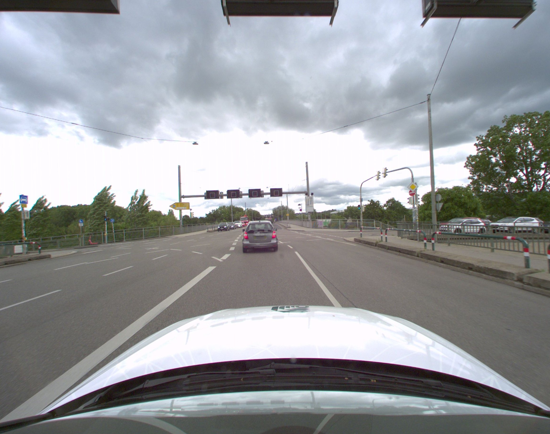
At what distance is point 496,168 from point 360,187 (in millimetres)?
36136

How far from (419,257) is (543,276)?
3.69 metres

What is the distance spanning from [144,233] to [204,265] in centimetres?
2610

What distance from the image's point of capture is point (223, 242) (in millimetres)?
17932

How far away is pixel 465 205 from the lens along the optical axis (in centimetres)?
3230

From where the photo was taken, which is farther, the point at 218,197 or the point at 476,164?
the point at 476,164

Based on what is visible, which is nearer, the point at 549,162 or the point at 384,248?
the point at 384,248

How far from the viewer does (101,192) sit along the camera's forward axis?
1171 inches

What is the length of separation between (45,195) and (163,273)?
33835mm

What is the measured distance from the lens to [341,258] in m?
8.75

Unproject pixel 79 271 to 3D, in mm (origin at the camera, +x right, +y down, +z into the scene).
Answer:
(-7229, 1987, 8936)

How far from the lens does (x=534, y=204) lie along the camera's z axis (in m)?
32.4

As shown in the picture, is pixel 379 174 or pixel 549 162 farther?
pixel 549 162

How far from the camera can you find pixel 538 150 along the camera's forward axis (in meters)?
35.3

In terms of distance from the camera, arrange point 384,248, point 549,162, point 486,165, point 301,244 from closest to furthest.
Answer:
point 384,248
point 301,244
point 549,162
point 486,165

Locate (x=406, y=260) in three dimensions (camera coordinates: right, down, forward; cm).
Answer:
(467, 153, 787)

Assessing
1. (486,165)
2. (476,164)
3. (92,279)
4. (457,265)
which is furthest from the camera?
(476,164)

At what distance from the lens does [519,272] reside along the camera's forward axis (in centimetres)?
477

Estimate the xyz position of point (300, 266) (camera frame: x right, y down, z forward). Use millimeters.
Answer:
(828, 1599, 7402)

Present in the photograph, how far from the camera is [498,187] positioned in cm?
4256

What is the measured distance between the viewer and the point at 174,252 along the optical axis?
1271 cm

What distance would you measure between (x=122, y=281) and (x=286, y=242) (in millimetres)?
10556

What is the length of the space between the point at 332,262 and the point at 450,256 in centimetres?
363
